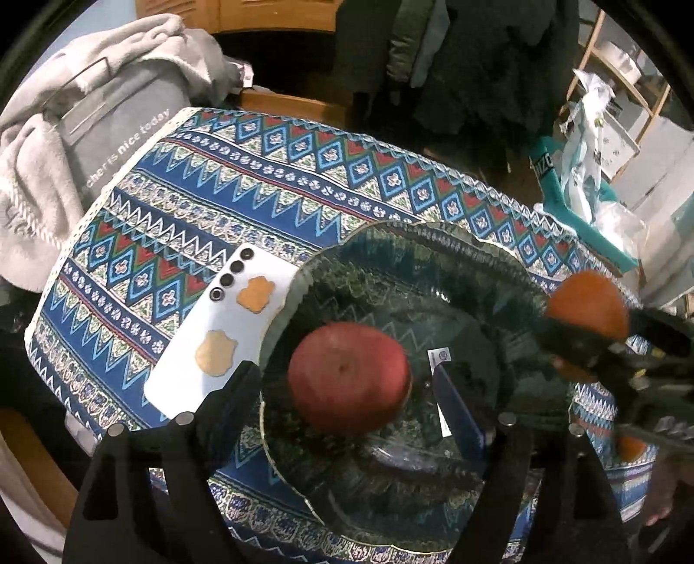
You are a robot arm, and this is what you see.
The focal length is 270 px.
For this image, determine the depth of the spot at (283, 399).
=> That's 0.176 m.
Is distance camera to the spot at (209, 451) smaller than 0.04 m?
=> Nope.
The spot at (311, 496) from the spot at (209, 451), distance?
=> It comes to 0.087 m.
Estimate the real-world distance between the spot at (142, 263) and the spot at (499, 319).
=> ~0.335 m
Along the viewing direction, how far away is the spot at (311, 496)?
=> 0.114 m.
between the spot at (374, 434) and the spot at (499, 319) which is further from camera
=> Looks like the spot at (499, 319).
